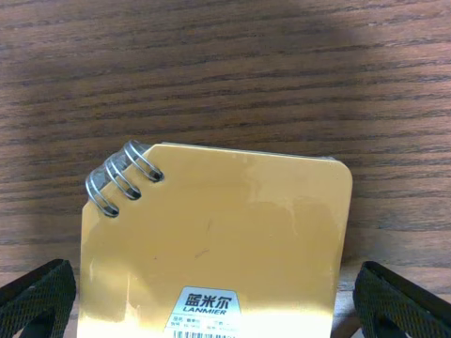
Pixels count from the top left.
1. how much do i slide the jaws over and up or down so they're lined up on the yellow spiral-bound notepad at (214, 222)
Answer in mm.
For the TCP to aim directly at the yellow spiral-bound notepad at (214, 222), the required in-plane correction is 2 mm right and 19 mm up.
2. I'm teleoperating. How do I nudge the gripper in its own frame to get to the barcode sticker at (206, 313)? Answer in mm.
Using the gripper's own axes, the move from the fingertips to the barcode sticker at (206, 313) is 1 mm left, 9 mm down and 6 mm back.
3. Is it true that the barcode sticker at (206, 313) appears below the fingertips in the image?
Yes.
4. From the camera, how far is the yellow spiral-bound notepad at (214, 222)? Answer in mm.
The estimated depth of the yellow spiral-bound notepad at (214, 222) from the camera is 90 mm.
